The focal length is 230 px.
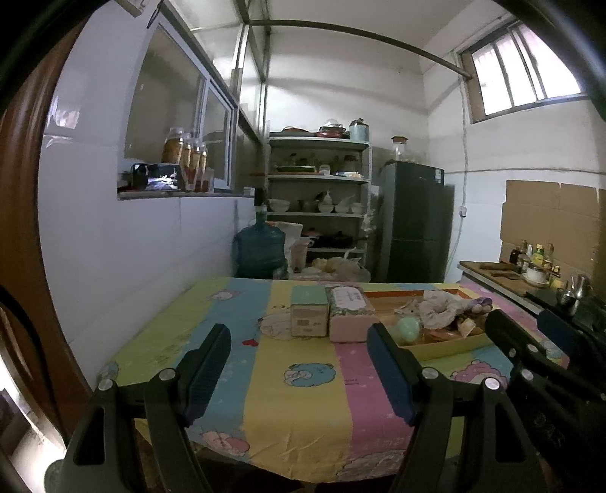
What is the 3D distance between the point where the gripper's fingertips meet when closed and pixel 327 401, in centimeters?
18.7

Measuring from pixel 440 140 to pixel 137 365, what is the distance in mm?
2962

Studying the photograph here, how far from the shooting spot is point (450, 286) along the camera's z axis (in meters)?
0.64

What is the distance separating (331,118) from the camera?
197.1cm

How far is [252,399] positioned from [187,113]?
2.998 ft

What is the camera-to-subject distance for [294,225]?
1.54m

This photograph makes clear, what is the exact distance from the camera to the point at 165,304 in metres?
0.50

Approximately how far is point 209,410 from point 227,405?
0.082 feet

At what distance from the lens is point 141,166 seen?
0.41 metres

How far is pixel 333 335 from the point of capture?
0.38 meters

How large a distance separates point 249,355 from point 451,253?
2351 mm

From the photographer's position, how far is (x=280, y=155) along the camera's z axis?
7.382 ft

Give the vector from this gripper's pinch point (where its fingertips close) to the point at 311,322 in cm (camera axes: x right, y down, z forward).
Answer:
(1.8, 6.5, 26.1)

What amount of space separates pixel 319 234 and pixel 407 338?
6.451ft

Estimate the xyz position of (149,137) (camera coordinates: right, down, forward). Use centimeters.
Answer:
(-41.5, -34.8, 46.1)

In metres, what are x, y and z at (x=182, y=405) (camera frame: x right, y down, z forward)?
(-0.041, 0.049, 0.062)

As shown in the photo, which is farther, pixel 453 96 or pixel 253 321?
pixel 453 96

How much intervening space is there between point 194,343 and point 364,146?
7.359 ft

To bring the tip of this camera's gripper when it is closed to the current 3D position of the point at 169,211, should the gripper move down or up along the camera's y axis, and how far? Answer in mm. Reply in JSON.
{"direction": "up", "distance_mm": 172}

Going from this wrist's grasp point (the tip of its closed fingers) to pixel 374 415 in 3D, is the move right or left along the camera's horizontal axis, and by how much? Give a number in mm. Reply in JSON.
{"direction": "right", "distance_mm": 88}

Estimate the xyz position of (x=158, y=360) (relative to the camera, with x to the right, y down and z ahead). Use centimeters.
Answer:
(-23.0, 15.4, 30.0)

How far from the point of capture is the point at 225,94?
971 mm

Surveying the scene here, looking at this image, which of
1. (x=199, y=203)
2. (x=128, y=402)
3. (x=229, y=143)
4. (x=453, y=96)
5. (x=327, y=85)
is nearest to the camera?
(x=128, y=402)

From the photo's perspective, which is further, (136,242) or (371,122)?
(371,122)

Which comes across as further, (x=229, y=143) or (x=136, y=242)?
(x=229, y=143)

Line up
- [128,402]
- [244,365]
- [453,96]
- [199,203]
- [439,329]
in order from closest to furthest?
[128,402] → [244,365] → [439,329] → [199,203] → [453,96]

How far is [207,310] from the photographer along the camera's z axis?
0.48 metres
